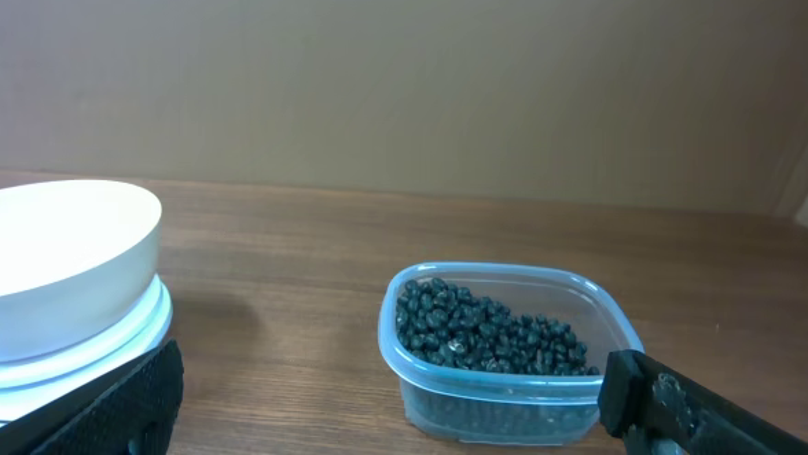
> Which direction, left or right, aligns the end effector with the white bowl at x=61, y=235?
left
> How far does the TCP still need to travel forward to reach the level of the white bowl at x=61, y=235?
about 250 millimetres
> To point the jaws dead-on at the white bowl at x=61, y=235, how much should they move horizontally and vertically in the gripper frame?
left by 284 millimetres, down by 103 millimetres
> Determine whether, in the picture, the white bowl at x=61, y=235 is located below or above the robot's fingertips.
above
